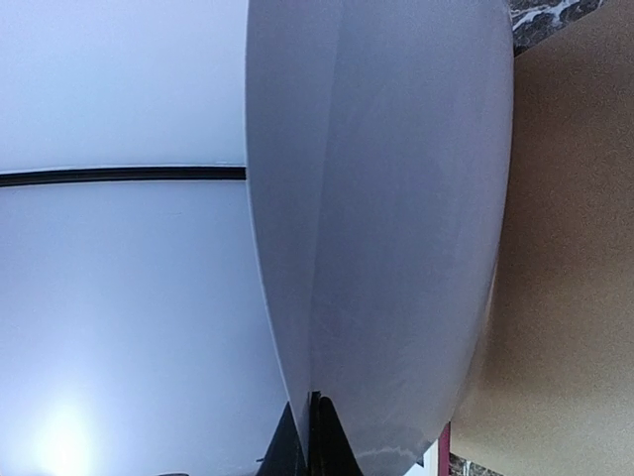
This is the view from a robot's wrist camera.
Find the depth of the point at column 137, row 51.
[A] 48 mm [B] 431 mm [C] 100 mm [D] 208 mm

B

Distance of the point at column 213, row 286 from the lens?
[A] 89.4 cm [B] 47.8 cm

A

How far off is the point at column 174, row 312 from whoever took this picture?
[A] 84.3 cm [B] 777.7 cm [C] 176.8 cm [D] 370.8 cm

A

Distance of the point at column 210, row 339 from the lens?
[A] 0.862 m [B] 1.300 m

A

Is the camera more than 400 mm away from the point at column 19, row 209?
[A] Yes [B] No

A

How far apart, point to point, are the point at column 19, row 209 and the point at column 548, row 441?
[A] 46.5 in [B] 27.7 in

A

